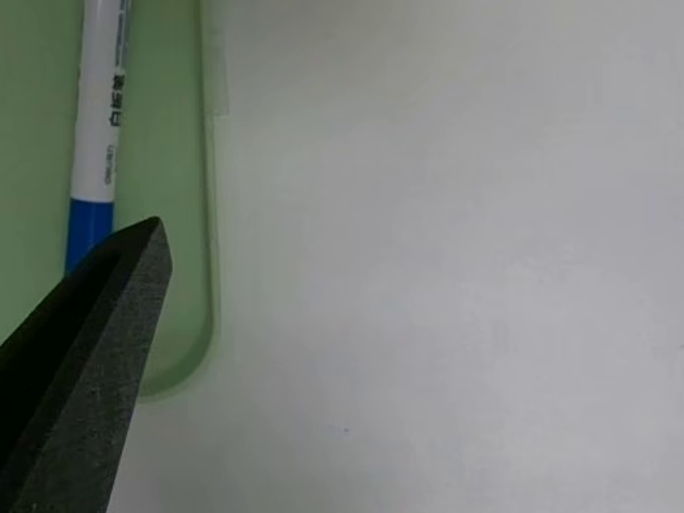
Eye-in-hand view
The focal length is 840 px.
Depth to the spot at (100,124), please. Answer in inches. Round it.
12 in, roughly.
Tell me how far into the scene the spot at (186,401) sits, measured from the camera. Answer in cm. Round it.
35 cm.
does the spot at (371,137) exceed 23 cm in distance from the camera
Yes
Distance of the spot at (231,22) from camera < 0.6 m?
Yes
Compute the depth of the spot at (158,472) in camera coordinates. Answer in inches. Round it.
Its depth is about 14 in.
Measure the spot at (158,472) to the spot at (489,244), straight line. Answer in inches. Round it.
approx 6 in
